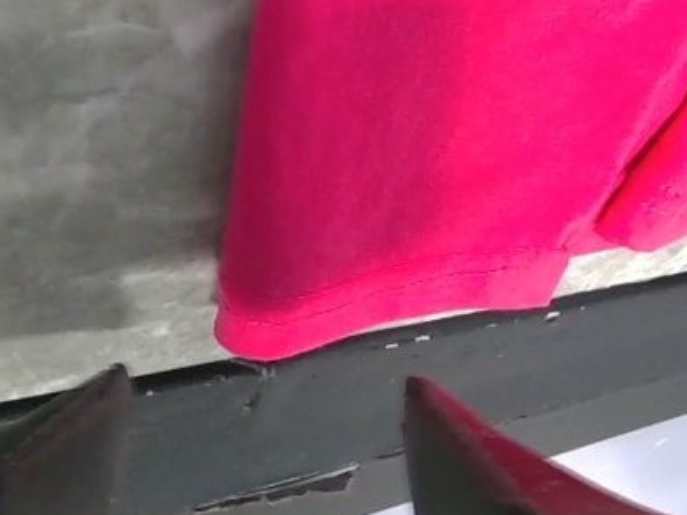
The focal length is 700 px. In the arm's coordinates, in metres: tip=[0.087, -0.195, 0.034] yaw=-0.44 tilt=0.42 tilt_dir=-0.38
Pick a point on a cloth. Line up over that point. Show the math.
Cloth: pixel (513, 73)
Going straight down, the gripper lands at: (236, 329)
Error right in the image: about 0.063 m
Error up in the image: about 0.050 m
Image right, in the arm's axes = (cos(yaw), sin(yaw)) = (cos(-0.44), sin(-0.44)) = (0.905, -0.426)
Image up, in the arm's axes = (-sin(yaw), cos(yaw)) = (0.426, 0.905)
Move = error right * image right + error up * image up = 0.063 * (0.905, -0.426) + 0.050 * (0.426, 0.905) = (0.078, 0.018) m
Goal = tip + move = (0.087, -0.195) + (0.078, 0.018) = (0.165, -0.177) m
Length of the move = sqrt(0.078^2 + 0.018^2) = 0.080 m
Lined up before moving (within 0.02 m)? 0.080 >= 0.02, so no
